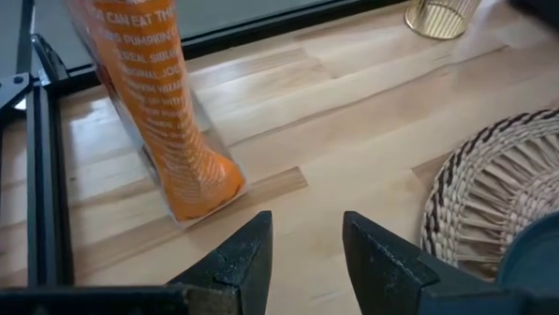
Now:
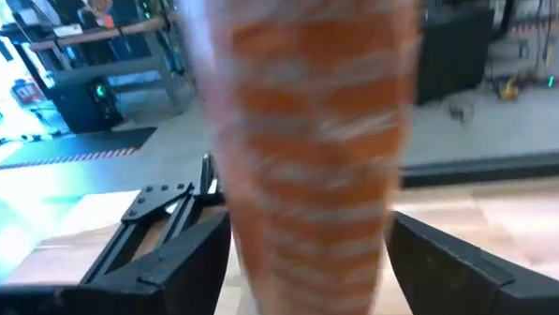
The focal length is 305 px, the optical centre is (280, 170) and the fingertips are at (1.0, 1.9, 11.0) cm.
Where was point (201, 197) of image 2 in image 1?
[53, 87]
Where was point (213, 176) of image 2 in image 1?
[53, 62]
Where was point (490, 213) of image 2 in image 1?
[309, 49]
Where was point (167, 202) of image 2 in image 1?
[10, 100]
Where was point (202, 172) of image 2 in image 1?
[41, 59]
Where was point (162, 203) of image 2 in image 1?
[5, 103]
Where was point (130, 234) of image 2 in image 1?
out of view
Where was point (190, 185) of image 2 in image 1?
[30, 76]
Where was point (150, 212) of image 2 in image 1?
out of view
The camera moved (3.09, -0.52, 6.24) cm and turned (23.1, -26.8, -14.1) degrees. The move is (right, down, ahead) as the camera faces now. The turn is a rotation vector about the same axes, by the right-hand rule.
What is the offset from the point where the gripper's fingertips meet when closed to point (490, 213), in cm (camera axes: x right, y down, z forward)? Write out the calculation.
Match in image 1: (309, 49)
Lens distortion: small, but the shift is too small to rely on once the turn is undone
Estimated depth ≈ 26.8 cm
Right of the camera ≈ 18.7 cm
Down from the camera ≈ 3.8 cm
From the fingertips = (right, down, depth) - fingertips = (18.7, 3.8, 26.8) - (1.0, 1.9, 11.0) = (17.7, 1.9, 15.8) cm
Would closing now pinch that exact spot? no
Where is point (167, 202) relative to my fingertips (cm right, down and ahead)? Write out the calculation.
Match in image 1: (10, 100)
Lens distortion: small
Without the rotation = (10, 100) rotated by (-23.1, 26.8, 14.1) degrees = (209, 194)
Parallax in x = 209 - 167 = 42 px
Pixels from centre = 209 - 280 = -71 px
Depth = (focal length · move right - pixels from centre · move ahead) / parallax = (305 · 3.09 - (-71) · 6.24) / 42 = (942.45 - (-443.04)) / 42 = 1385.49 / 42 = 33.0 cm
Right of the camera = (x - centre x) · depth / focal length = (167 - 280) · 33.0 / 305 = -12.2 cm
Down from the camera = (y - centre y) · depth / focal length = (202 - 170) · 33.0 / 305 = 3.5 cm
From the fingertips = (right, down, depth) - fingertips = (-12.2, 3.5, 33.0) - (1.0, 1.9, 11.0) = (-13.2, 1.6, 22.0) cm
Would closing now pinch that exact spot? no
